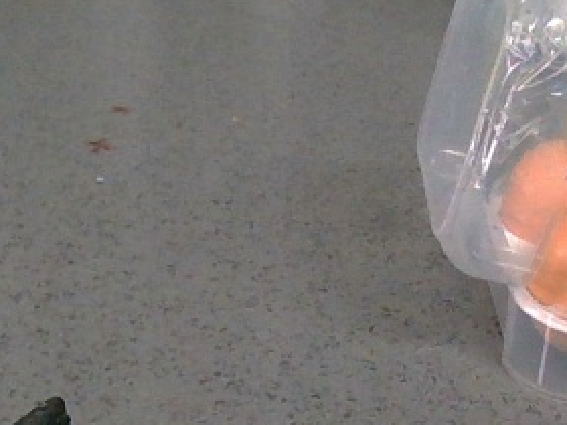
Measured from the camera, the spot at pixel (94, 290) is thirty-two centimetres away.
Ranking the spot at pixel (108, 197) and the spot at pixel (211, 421) by depth, the farther comes out as the spot at pixel (108, 197).
The spot at pixel (401, 276) is at a depth of thirty-four centimetres.
